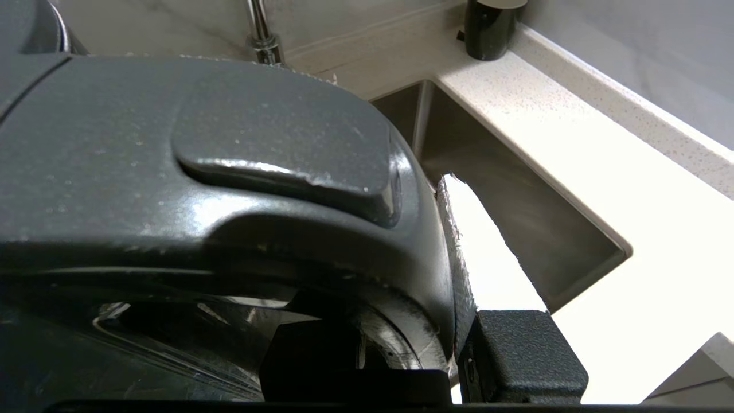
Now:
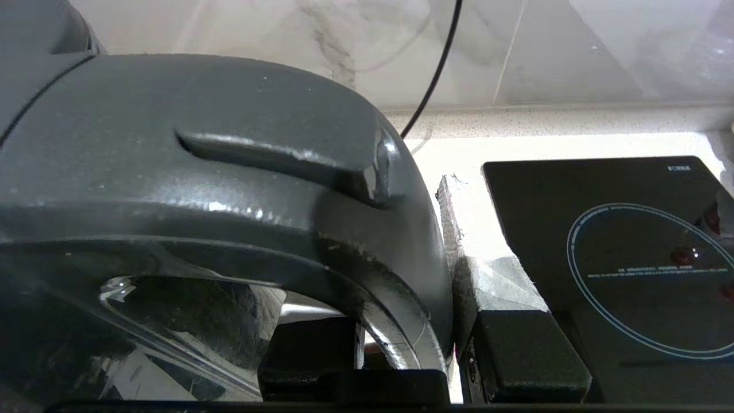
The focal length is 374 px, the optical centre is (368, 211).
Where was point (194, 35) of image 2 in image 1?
out of view
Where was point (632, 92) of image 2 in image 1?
out of view
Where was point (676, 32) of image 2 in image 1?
out of view
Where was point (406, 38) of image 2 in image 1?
out of view
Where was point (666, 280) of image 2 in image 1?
out of view
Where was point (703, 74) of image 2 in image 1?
out of view
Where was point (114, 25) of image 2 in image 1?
out of view
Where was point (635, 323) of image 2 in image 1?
out of view
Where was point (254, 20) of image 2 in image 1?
out of view
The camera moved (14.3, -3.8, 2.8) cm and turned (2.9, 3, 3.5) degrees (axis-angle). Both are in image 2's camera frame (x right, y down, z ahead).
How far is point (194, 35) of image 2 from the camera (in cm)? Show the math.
In image 1: out of view, so can't triangulate
Estimated depth ≈ 39.0 cm
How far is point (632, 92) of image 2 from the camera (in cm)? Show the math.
In image 1: out of view, so can't triangulate
Estimated depth ≈ 50.2 cm
